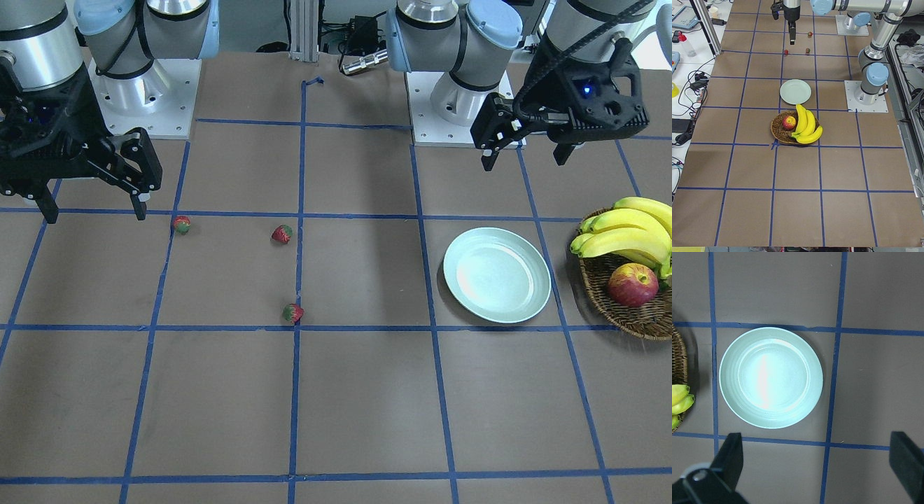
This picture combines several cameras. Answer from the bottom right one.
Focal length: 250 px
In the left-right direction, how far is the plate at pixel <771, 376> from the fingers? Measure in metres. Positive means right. -0.071
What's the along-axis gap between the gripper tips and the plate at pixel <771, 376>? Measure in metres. 0.325
